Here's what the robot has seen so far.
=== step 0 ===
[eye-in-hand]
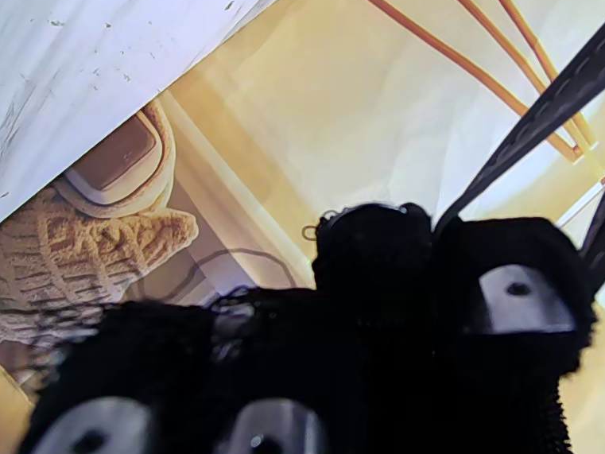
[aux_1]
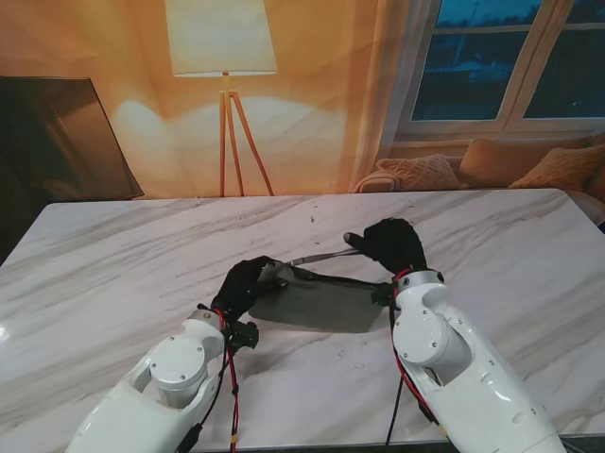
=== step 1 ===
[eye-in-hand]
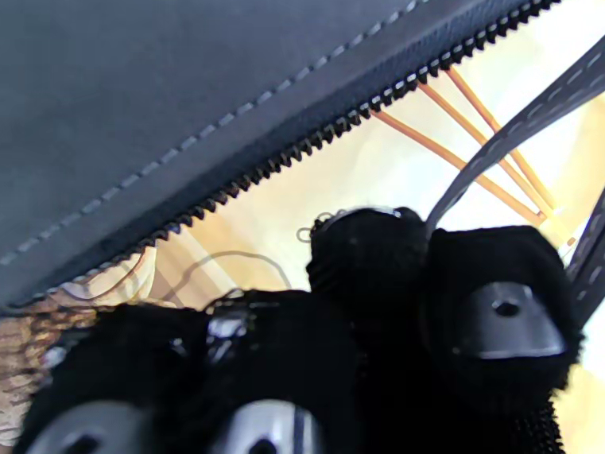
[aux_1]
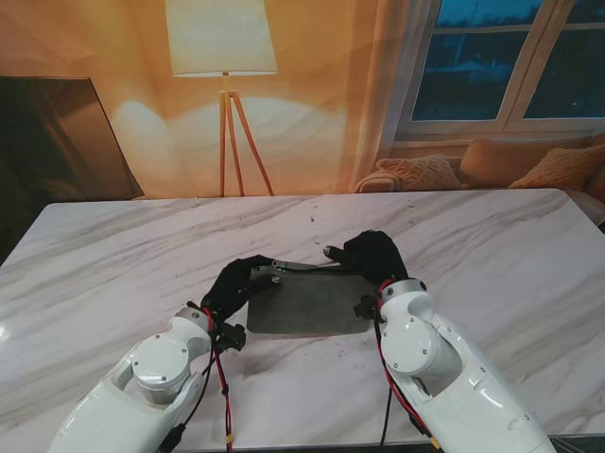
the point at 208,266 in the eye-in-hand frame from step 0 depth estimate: 480 millimetres
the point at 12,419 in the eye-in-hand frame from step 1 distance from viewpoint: 491 millimetres
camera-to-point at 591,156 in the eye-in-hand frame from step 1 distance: 492 millimetres
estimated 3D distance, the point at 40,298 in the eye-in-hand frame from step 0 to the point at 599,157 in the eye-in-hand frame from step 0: 628 millimetres
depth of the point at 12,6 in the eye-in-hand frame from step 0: 286 millimetres
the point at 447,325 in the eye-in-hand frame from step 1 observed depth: 63 millimetres
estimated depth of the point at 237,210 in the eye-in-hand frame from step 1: 518 millimetres
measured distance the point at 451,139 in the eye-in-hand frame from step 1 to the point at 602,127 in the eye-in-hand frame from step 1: 199 millimetres
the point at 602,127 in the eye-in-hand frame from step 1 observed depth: 499 millimetres
